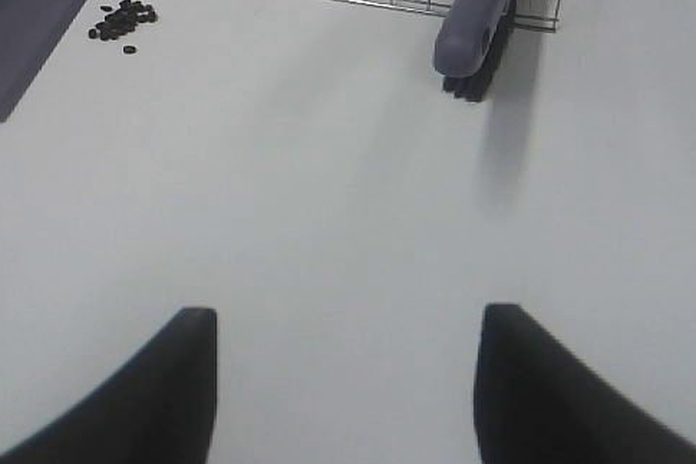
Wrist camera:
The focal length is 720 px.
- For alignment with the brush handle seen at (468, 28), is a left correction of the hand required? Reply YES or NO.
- NO
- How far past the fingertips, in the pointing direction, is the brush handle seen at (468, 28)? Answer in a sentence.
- Counting only the direction the gripper points, the brush handle seen at (468, 28) is ahead of the jaw tips by 31.1 centimeters.
